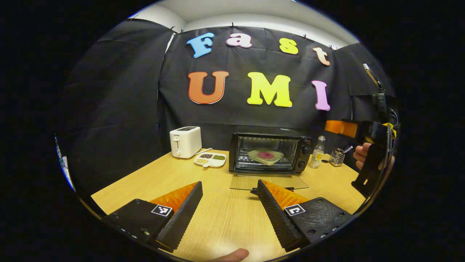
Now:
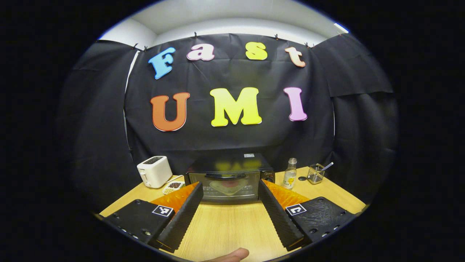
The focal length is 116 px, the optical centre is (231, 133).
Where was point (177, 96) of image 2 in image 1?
[217, 73]
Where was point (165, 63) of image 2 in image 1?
[205, 45]
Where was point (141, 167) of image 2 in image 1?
[175, 133]
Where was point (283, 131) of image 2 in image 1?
[309, 117]
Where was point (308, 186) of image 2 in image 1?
[331, 167]
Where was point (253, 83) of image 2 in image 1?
[285, 72]
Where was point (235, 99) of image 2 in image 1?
[270, 83]
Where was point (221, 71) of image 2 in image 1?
[258, 58]
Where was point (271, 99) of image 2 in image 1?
[301, 88]
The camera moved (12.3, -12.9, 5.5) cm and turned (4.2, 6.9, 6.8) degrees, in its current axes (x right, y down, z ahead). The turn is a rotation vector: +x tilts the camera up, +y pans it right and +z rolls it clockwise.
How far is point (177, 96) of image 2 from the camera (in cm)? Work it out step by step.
Same point in image 1: (217, 73)
Lens distortion: too large to triangulate
Depth ≈ 73.1 cm
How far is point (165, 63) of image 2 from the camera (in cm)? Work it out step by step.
Same point in image 1: (205, 45)
Lens distortion: too large to triangulate
Depth ≈ 67.9 cm
